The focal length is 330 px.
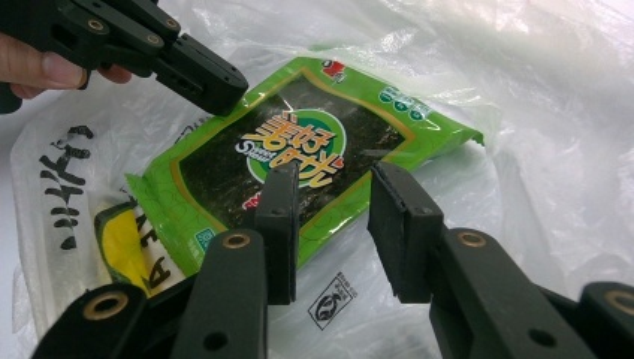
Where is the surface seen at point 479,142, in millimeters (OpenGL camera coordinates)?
(78, 17, -156)

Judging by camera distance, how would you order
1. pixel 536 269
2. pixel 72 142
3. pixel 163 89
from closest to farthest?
pixel 536 269
pixel 72 142
pixel 163 89

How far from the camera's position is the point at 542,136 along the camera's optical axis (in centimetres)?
16.3

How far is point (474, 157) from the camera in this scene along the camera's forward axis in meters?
0.16

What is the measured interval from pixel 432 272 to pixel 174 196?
0.431 ft

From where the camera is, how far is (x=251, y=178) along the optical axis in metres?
0.16

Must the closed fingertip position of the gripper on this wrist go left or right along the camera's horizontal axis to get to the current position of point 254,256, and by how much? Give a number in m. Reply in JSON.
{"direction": "left", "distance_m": 0.021}

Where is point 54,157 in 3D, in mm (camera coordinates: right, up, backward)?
(-142, 12, -175)

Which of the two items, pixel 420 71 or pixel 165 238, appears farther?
pixel 420 71

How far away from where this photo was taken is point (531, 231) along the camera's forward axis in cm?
14.0

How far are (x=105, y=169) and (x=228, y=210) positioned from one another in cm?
9.0

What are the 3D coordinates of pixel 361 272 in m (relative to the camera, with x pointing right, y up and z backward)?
(0.020, -0.042, -0.145)

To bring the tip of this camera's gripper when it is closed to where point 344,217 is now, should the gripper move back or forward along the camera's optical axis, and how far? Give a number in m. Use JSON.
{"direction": "forward", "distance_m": 0.024}

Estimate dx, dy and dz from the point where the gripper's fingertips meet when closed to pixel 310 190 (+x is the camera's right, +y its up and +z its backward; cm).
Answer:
(-1.2, 0.1, -3.5)

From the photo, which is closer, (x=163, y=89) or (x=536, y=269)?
(x=536, y=269)

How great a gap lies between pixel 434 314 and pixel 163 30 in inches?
6.80

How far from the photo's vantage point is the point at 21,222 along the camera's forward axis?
5.74 inches

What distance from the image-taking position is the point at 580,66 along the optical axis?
0.18 metres

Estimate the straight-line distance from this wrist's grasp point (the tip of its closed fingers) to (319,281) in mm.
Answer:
53

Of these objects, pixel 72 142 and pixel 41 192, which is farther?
pixel 72 142

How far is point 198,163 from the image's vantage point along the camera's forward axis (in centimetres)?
16.9

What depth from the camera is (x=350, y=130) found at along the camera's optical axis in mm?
160

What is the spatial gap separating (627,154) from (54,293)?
26.4 cm

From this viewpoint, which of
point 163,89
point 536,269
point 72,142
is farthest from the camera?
point 163,89

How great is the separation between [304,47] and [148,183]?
14.1 centimetres

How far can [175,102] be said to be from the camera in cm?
21.0

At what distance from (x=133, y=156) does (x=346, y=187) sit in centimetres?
13.4
